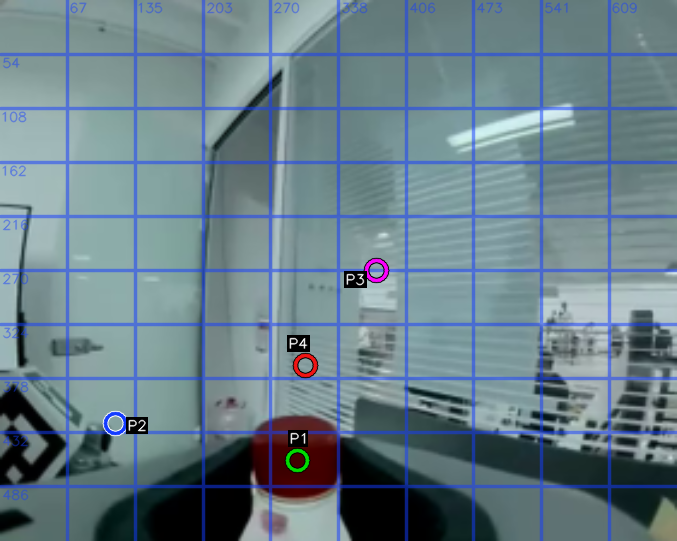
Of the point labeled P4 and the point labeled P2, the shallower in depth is the point labeled P4.
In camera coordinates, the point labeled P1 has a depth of 8 cm.
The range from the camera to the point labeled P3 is 70 cm.
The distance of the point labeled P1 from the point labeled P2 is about 173 cm.
